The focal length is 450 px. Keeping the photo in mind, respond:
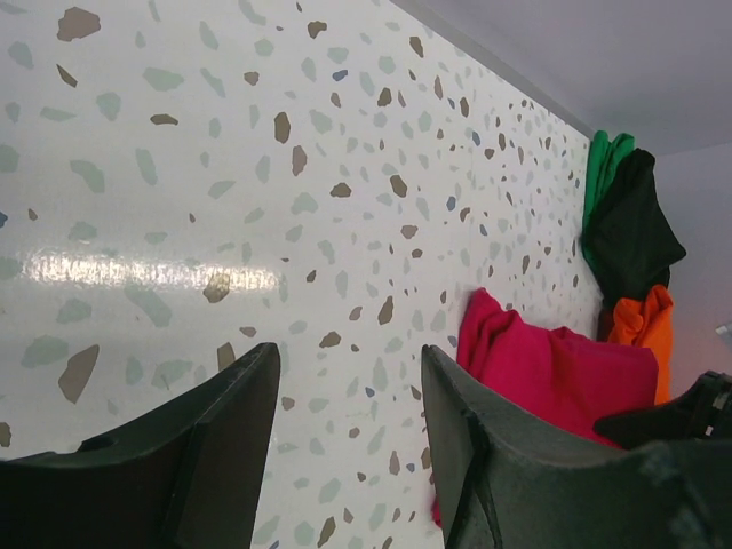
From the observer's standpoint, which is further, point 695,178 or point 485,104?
point 695,178

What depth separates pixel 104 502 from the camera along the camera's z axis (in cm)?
5.0

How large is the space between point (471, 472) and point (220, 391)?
2.22 inches

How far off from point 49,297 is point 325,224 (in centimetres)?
16.6

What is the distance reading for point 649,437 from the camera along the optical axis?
1.421 feet

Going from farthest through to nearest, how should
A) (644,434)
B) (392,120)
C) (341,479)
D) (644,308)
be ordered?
(644,308)
(644,434)
(392,120)
(341,479)

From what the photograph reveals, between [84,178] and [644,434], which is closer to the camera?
[84,178]

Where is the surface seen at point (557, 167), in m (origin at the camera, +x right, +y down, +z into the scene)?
(0.237, -0.142, 0.571)

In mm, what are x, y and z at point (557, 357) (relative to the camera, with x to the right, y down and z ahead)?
(199, 85, 479)

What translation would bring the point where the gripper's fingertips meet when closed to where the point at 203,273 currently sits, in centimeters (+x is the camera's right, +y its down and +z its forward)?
(-8.9, -2.7, 10.5)

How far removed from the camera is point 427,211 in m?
0.39

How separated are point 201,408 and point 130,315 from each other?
164 mm

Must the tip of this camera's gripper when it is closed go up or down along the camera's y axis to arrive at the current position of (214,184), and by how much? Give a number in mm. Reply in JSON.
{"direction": "up", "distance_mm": 79}

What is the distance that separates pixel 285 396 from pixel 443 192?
0.747 ft

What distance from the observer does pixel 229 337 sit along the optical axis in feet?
0.87

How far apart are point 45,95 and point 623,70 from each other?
1.803 ft

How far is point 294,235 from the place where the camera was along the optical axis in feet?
0.97

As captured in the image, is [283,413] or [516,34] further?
[516,34]

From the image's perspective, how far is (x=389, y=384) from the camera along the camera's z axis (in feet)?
1.17

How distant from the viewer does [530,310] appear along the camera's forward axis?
51.6 centimetres

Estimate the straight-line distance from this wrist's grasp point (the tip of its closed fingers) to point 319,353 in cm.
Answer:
16.6

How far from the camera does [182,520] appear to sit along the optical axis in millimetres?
70

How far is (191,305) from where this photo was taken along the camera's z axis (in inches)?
9.78

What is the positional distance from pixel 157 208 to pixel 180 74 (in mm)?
77

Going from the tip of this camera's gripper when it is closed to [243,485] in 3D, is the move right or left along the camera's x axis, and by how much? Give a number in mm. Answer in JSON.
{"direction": "left", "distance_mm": 22}

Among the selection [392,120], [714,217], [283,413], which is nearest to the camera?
[283,413]

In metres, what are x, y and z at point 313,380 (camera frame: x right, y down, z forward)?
(-0.041, 0.070, 0.305)
